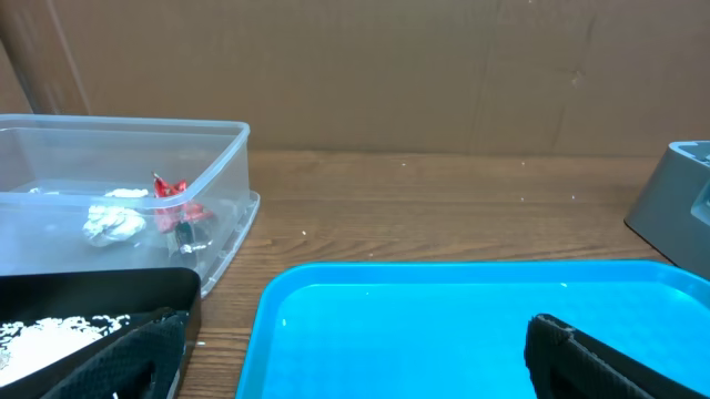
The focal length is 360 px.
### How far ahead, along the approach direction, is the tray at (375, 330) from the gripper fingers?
~0.146 metres.

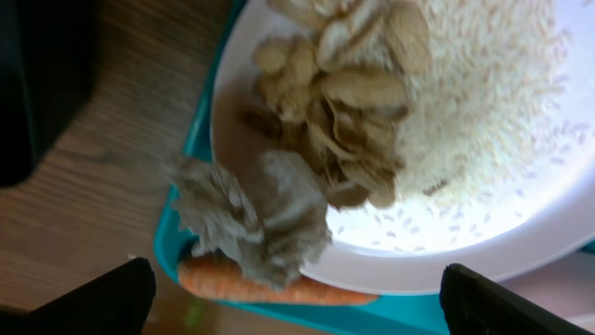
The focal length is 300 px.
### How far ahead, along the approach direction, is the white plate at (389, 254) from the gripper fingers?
~0.068 metres.

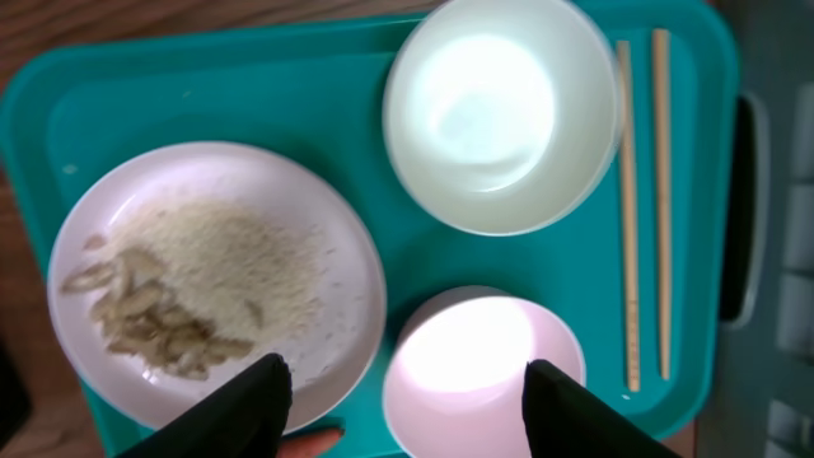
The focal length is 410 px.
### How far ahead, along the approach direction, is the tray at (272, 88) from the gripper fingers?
~0.173 metres.

